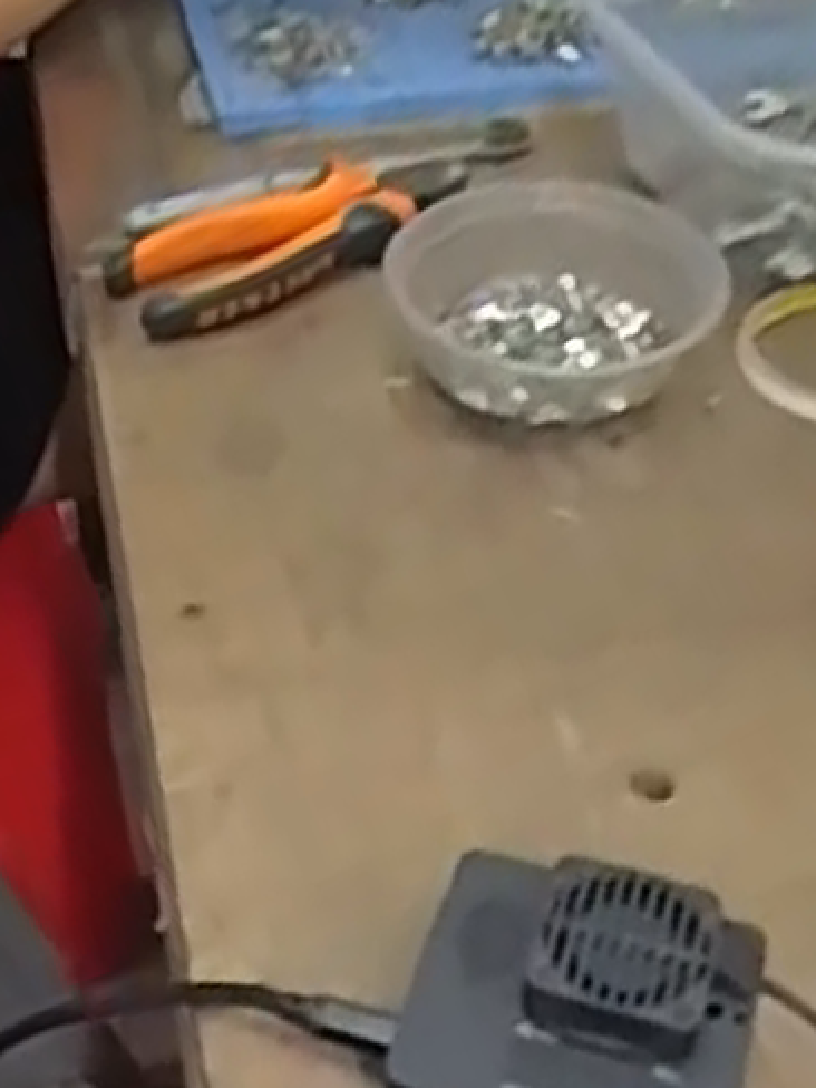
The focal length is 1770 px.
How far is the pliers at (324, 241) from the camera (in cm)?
69.5
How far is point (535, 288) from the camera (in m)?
0.609
